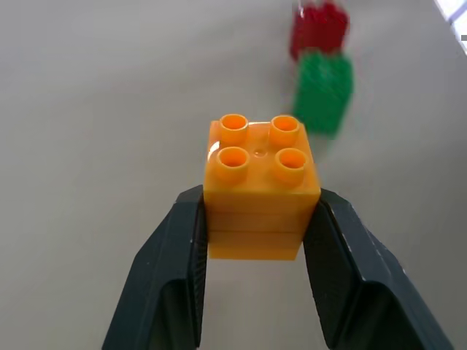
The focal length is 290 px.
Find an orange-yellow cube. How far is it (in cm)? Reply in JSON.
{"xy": [263, 191], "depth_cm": 8.0}
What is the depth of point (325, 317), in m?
0.072
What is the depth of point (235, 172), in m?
0.078
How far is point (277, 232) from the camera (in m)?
0.091
